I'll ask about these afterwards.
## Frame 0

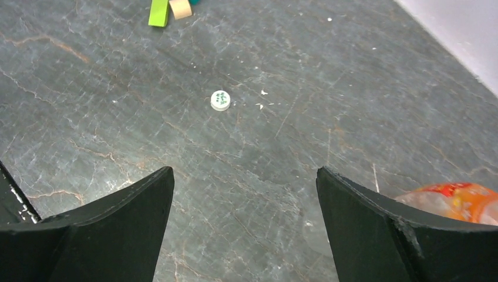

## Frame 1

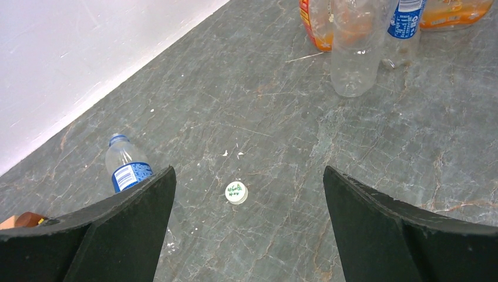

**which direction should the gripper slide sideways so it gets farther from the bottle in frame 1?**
left

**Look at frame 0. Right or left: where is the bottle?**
right

